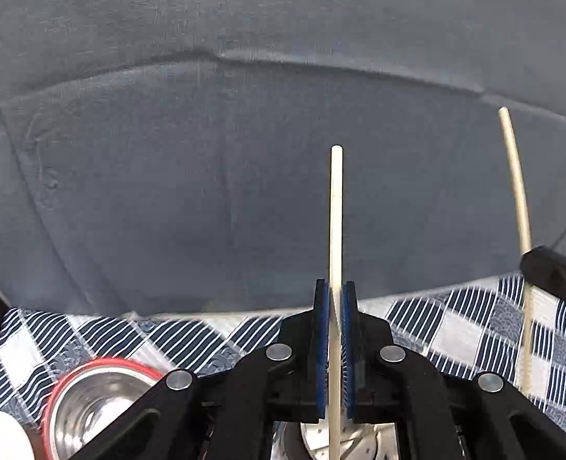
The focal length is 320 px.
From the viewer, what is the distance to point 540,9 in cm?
14.7

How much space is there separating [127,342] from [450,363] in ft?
1.412

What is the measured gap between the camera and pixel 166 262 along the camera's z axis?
314 mm

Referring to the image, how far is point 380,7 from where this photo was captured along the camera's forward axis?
16.0 cm

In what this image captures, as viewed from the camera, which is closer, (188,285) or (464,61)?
(464,61)

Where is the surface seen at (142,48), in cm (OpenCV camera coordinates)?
(-9.4, -11.1, 16.4)

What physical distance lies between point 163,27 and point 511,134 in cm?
21.1

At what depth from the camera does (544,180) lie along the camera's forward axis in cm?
29.4

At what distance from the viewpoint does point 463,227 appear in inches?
13.29

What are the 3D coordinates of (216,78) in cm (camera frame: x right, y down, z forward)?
(-4.6, -9.7, 18.8)

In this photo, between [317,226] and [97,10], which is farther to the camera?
[317,226]

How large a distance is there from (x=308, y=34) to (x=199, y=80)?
75 mm

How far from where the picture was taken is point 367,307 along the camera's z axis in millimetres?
426

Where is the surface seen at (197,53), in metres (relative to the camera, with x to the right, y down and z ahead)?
(-0.057, -0.108, 0.173)

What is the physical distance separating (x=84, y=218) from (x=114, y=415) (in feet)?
0.695

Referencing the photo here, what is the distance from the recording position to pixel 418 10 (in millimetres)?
161

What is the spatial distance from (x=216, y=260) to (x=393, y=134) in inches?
8.12

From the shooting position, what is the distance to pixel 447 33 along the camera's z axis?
0.564 feet

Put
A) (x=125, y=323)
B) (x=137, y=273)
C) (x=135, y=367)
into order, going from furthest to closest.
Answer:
(x=125, y=323) → (x=137, y=273) → (x=135, y=367)

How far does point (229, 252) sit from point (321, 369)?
24.5 centimetres

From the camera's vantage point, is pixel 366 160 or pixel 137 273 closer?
pixel 366 160

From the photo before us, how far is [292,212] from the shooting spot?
0.283 metres

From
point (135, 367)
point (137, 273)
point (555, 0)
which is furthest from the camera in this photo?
point (137, 273)
